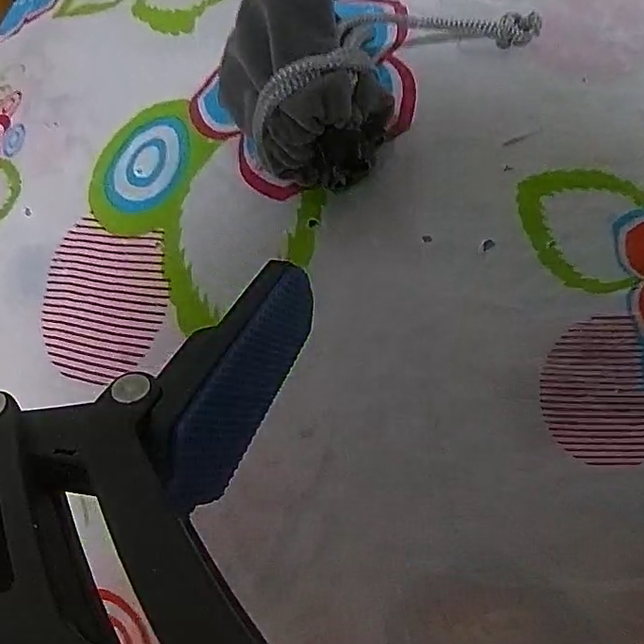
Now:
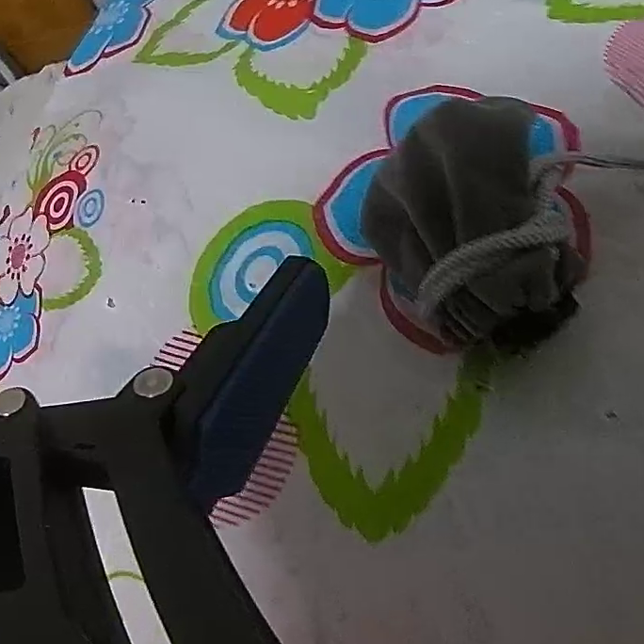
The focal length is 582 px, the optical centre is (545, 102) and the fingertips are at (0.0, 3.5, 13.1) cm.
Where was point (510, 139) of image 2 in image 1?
out of view
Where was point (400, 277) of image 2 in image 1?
[244, 128]
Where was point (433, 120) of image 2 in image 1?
out of view
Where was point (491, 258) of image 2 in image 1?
[296, 79]
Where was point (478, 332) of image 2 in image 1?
[296, 154]
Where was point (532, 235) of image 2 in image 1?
[331, 60]
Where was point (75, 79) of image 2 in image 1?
[2, 44]
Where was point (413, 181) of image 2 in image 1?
[246, 38]
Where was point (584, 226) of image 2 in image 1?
[410, 88]
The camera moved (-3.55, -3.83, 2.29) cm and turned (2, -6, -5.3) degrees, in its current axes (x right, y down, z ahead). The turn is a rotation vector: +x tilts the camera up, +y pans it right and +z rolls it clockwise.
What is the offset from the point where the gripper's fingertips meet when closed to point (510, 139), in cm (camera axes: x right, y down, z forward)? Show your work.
In image 1: out of view, so can't triangulate
Depth ≈ 13.0 cm
Right of the camera = (x - centre x) · depth / focal length = (510 - 545) · 13.0 / 582 = -0.8 cm
Down from the camera = (y - centre y) · depth / focal length = (139 - 102) · 13.0 / 582 = 0.8 cm
Offset = (right, down, depth) - fingertips = (-0.8, 0.8, 13.0) - (0.0, 3.5, 13.1) = (-0.8, -2.7, -0.1) cm
If I closed now, would that point be between the fingertips? no
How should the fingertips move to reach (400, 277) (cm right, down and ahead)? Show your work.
In image 1: (244, 128)
Lens distortion: large, but it has little effect on this depth
Corrected for the turn = (244, 128) rotated by (-2, 6, 5.3) degrees = (315, 123)
Shift in y = 123 - 277 = -154 px
Pixels from centre = 123 - 102 = 21 px
Depth = (focal length · move down - pixels from centre · move ahead) / shift = (582 · (-3.83) - 21 · 2.29) / (-154) = (-2229.06 - 48.09) / (-154) = -2277.15 / (-154) = 14.8 cm
Right of the camera ≈ -3.9 cm
Down from the camera ≈ 4.7 cm
Offset = (right, down, depth) - fingertips = (-3.9, 4.7, 14.8) - (0.0, 3.5, 13.1) = (-3.9, 1.2, 1.7) cm
If I closed now, would that point be between the fingertips? maybe
